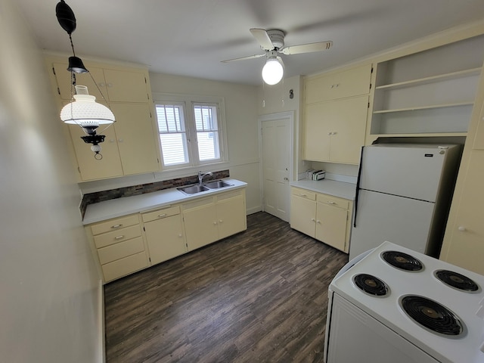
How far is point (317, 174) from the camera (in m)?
3.363
